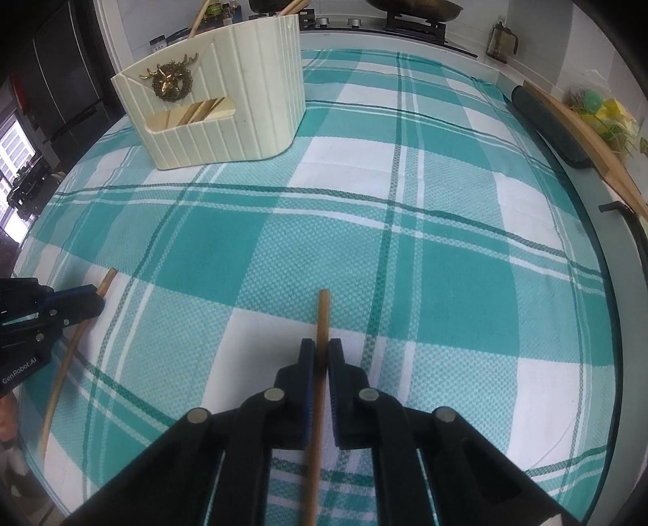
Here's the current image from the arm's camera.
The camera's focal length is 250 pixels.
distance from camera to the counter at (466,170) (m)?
0.18m
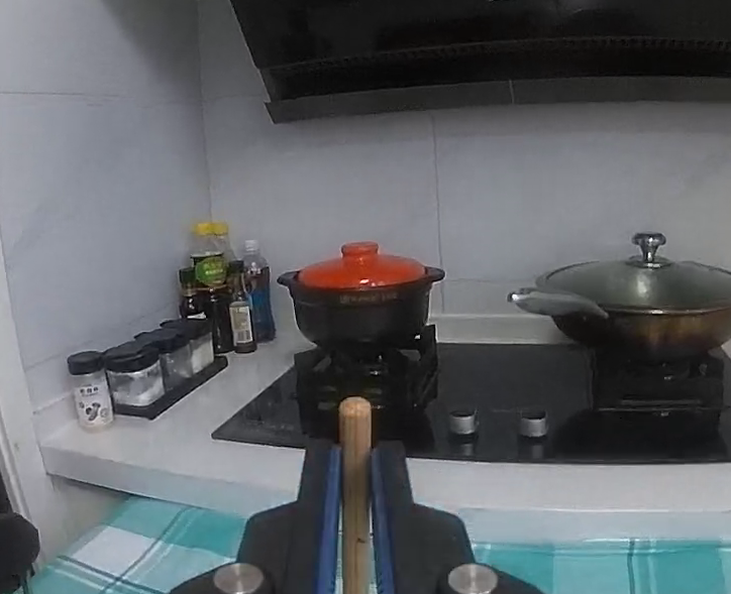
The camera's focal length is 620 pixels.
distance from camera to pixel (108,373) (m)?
0.84m
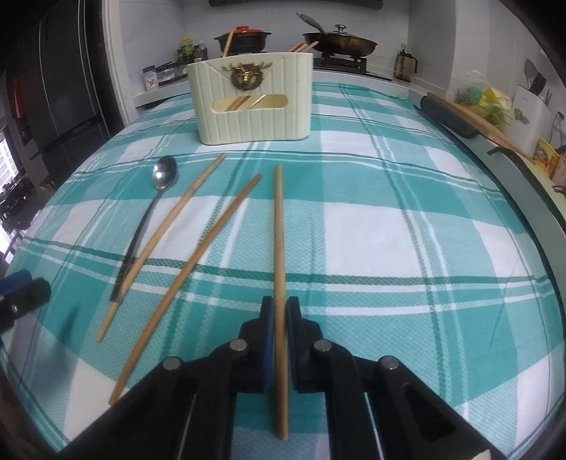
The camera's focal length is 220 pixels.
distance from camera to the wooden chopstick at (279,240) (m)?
0.16m
